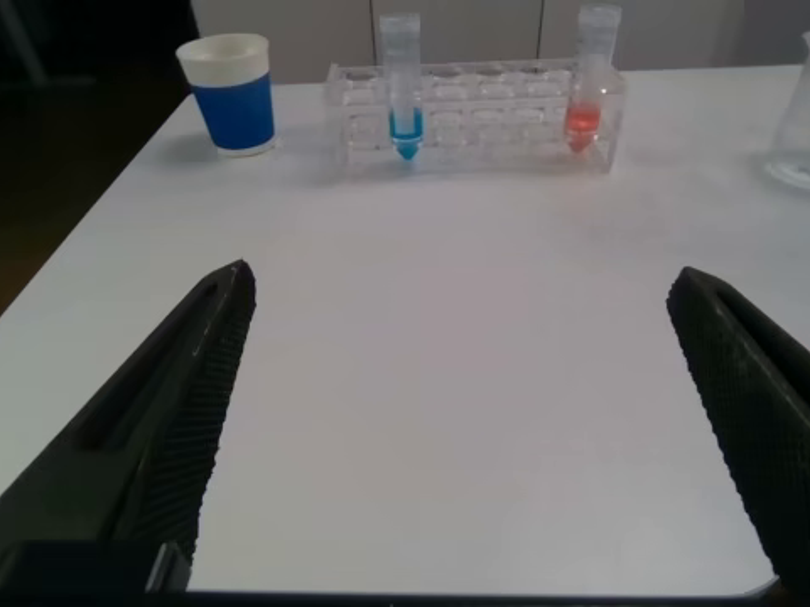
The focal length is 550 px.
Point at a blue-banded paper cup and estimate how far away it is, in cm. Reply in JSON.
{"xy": [223, 59], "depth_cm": 44.1}
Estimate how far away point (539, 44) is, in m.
1.29
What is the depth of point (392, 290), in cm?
35.4
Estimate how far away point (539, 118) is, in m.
0.44
